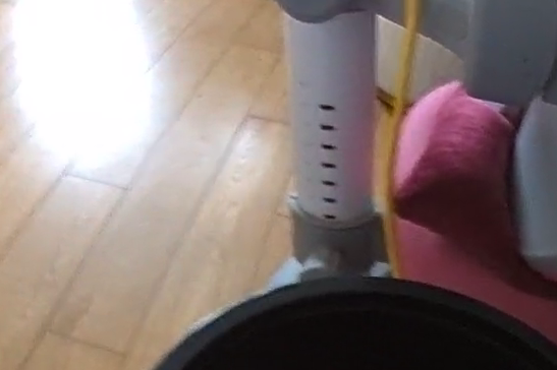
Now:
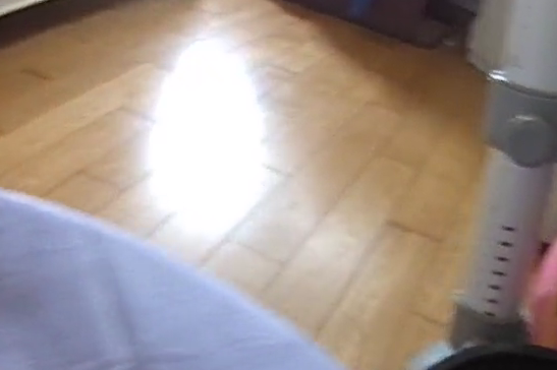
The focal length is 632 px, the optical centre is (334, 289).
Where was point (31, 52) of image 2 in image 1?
out of view
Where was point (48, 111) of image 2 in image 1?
out of view
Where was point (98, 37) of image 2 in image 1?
out of view
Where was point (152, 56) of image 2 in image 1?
out of view
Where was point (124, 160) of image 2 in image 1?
out of view
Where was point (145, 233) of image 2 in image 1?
out of view
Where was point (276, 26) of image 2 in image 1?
out of view
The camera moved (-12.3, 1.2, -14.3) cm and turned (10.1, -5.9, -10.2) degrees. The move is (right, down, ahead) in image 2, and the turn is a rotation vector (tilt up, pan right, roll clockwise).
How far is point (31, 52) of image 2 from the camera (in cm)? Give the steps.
Same point in image 1: out of view, so can't triangulate
Depth ~ 160.7 cm
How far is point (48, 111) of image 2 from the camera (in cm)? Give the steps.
Same point in image 1: out of view, so can't triangulate
Depth ~ 138.1 cm
